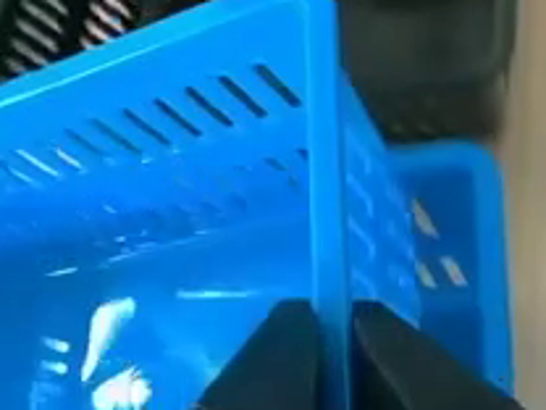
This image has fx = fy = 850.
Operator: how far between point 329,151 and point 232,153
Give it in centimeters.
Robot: They're about 5.5cm apart.
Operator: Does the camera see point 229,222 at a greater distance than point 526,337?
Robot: No
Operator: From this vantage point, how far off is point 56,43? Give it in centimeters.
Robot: Approximately 27.5cm.
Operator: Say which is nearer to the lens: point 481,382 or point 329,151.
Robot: Looks like point 481,382.
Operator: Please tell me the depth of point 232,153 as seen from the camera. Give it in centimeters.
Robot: Point 232,153 sits about 16.4cm away.
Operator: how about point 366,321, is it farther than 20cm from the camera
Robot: No
